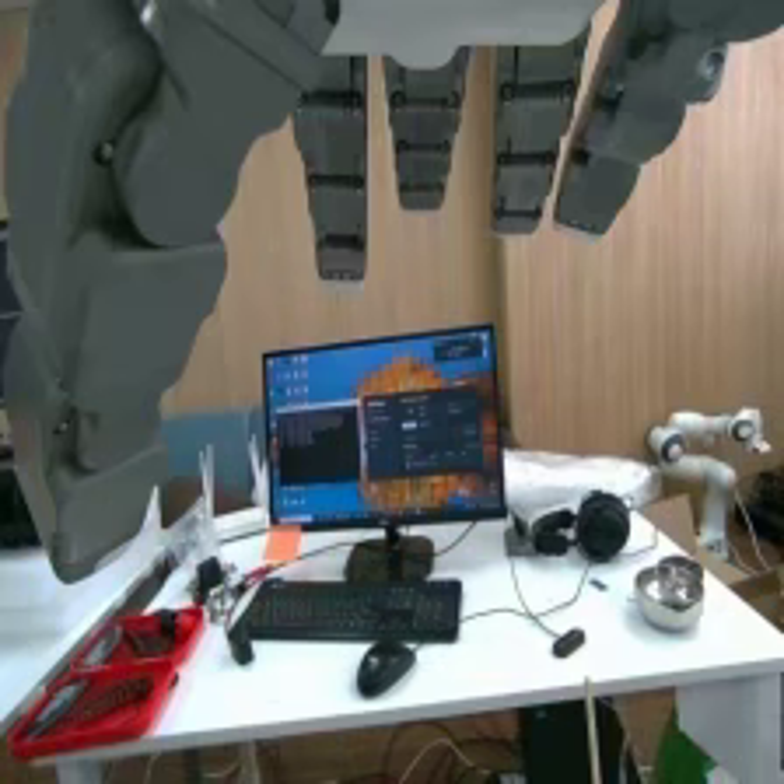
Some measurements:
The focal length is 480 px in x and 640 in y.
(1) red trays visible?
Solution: Yes.
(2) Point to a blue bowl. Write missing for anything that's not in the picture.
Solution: missing
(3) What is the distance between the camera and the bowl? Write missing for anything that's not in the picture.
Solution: ~80.4 cm.
